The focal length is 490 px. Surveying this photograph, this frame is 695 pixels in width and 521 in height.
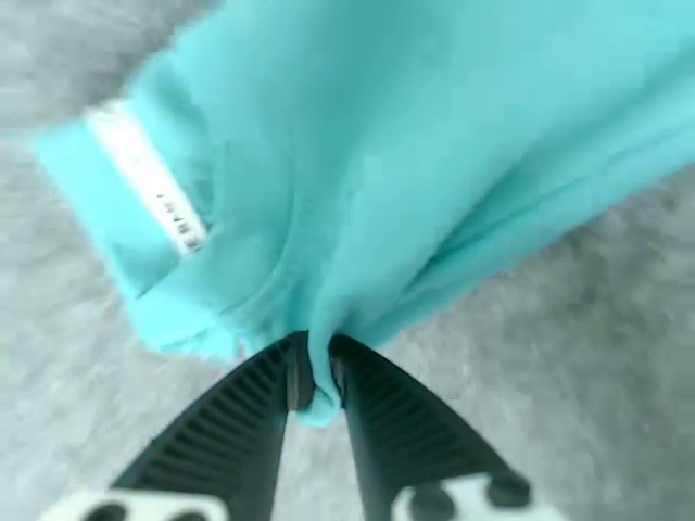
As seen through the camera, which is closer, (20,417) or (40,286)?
(40,286)

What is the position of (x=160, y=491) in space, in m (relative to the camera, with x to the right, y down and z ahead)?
(-0.029, 0.036, 0.078)

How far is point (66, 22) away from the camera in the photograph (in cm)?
16.8

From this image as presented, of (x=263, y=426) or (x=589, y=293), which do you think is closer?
(x=263, y=426)

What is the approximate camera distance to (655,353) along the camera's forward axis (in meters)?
0.186

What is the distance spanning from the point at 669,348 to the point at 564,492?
7.4cm

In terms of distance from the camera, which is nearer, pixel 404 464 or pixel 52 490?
pixel 404 464

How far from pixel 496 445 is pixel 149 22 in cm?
20.7

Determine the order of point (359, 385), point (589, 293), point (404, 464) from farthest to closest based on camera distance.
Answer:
point (589, 293) > point (359, 385) > point (404, 464)

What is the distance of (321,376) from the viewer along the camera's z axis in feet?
0.413

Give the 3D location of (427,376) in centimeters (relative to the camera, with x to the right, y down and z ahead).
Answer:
(3.3, 4.6, 19.7)

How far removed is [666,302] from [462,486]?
0.144 meters

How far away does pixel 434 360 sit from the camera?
0.195 m

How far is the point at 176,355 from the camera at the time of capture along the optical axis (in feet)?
0.668

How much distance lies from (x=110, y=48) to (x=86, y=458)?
0.579 ft

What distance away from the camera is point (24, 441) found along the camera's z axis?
225mm

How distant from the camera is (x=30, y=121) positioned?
0.589 ft

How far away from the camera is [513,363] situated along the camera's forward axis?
19.2 centimetres

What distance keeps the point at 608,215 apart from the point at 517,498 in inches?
5.09

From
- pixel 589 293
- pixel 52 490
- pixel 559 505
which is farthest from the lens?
pixel 52 490

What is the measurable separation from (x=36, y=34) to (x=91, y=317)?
107 mm

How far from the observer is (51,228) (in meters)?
0.192

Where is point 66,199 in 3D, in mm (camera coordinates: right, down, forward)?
(-106, -24, 188)
